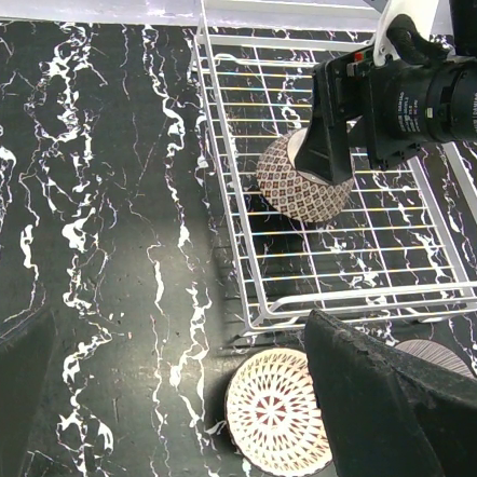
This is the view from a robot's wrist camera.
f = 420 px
Quick one: lateral offset from the jaws to the white-lattice bowl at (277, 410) in millimetres? Reply in plain English. Just about 97 mm right.
Tell me if the rack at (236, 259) is further right than the fingers. yes
After a 40 mm push forward along its pointing axis, is the end effector still shy of the white-lattice bowl? yes
If the end effector travels 320 mm straight along where it's pointed, does it stop short of the rack? no
